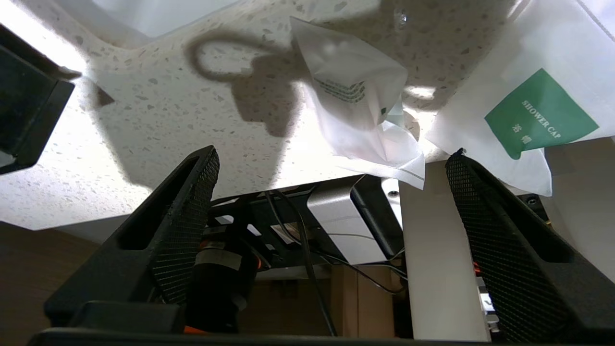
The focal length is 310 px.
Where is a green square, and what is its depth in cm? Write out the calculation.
Position in the image: (536, 119)
Edge pixels: (513, 90), (557, 144)
Apparent size = √((557 − 513)² + (144 − 90)²) = 70 px
Actual size ≈ 2.6 cm
Depth = focal length × actual size / apparent size = 310 × 2.6 / 70 = 11.5 cm
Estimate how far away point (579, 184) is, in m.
0.226
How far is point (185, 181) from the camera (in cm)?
9.6
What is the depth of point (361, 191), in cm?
33.1
